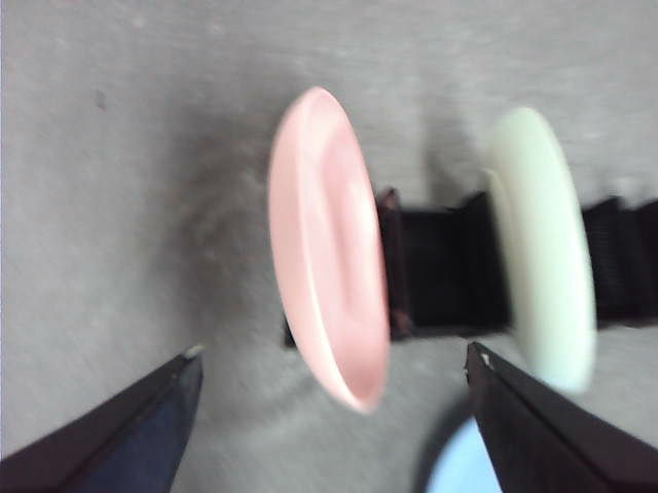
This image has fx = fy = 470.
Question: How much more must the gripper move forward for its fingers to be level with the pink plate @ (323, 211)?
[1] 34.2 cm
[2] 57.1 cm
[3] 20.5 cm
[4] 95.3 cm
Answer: [3]

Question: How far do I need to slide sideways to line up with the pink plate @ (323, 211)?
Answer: left by 1.0 cm

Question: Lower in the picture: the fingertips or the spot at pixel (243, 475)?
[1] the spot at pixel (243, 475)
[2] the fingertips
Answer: [1]

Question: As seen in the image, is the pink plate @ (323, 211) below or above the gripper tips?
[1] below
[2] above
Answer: [2]

